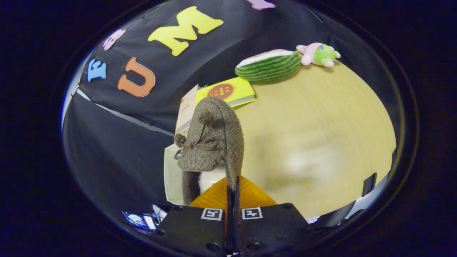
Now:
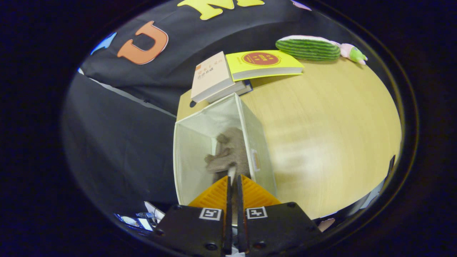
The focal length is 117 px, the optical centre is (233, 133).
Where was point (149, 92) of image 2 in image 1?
[152, 118]
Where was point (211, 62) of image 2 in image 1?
[189, 97]
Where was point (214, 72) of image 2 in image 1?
[190, 108]
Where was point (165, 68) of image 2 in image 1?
[160, 100]
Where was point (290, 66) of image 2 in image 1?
[239, 97]
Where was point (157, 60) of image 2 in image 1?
[152, 94]
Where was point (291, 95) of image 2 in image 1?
[243, 122]
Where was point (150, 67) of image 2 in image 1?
[147, 100]
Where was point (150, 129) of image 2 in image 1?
[156, 147]
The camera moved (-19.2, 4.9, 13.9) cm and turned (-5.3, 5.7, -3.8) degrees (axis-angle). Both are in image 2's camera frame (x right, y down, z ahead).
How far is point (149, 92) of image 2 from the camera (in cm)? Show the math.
Same point in image 1: (152, 118)
Lens distortion: too large to triangulate
Depth by eye: about 60.7 cm
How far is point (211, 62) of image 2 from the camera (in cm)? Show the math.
Same point in image 1: (189, 97)
Lens distortion: too large to triangulate
Depth by eye: about 41.3 cm
